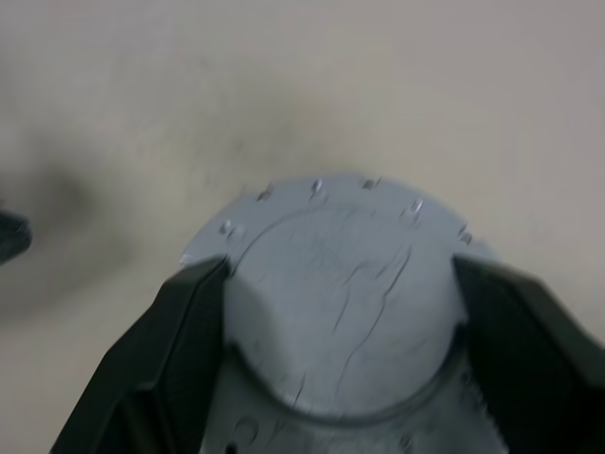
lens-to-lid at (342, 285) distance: 9.2 centimeters
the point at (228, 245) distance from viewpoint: 10.2 centimeters
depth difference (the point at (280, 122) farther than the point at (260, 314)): 9.6 centimeters
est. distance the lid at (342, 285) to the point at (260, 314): 2.0 centimeters
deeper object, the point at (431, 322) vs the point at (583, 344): The point at (431, 322)
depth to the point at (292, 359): 8.2 centimeters
